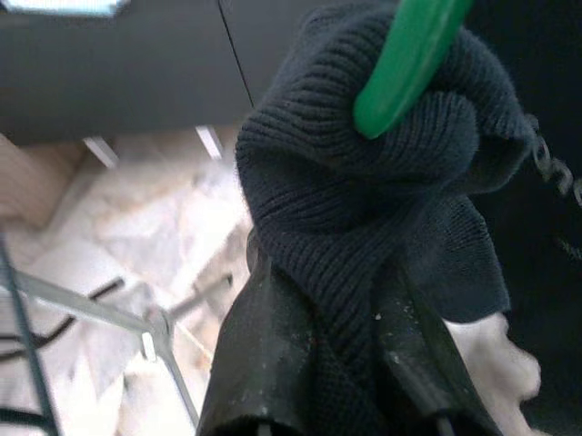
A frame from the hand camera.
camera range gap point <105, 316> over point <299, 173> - 0.41m
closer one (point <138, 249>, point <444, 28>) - point <444, 28>
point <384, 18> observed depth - 0.06m
